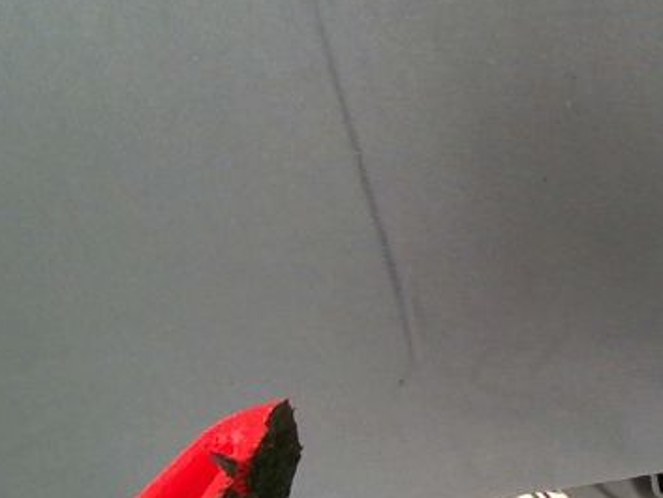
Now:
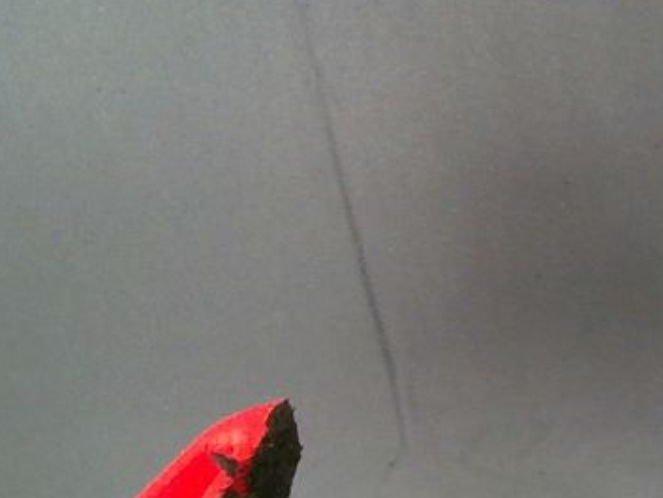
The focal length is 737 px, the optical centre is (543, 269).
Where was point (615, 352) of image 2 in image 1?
[628, 260]
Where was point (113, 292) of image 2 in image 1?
[107, 208]
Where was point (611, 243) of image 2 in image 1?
[621, 143]
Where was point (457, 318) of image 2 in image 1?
[463, 227]
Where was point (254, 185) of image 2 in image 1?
[246, 89]
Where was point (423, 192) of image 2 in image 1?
[423, 92]
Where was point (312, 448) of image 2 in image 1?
[320, 366]
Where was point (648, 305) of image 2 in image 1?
[662, 209]
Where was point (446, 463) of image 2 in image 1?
[457, 379]
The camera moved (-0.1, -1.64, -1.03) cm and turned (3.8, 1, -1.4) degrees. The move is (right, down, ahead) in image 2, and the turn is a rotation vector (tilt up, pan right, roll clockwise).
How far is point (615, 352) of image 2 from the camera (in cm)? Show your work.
In image 1: (628, 260)
Lens distortion: small
Without the rotation = (628, 260) rotated by (-3.8, -1, 1.4) degrees = (615, 311)
Disparity in y = 311 - 352 = -41 px
Pixels from centre = 311 - 269 = 42 px
Depth = (focal length * move down - pixels from centre * move ahead) / disparity = (737 * (-1.64) - 42 * (-1.03)) / (-41) = (-1208.68 - (-43.26)) / (-41) = -1165.42 / (-41) = 28.4 cm
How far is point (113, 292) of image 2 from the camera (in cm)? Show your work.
In image 1: (107, 208)
Lens distortion: small
Without the rotation = (107, 208) rotated by (-3.8, -1, 1.4) degrees = (92, 246)
Disparity in y = 246 - 292 = -46 px
Pixels from centre = 246 - 269 = -23 px
Depth = (focal length * move down - pixels from centre * move ahead) / disparity = (737 * (-1.64) - (-23) * (-1.03)) / (-46) = (-1208.68 - 23.69) / (-46) = -1232.37 / (-46) = 26.8 cm
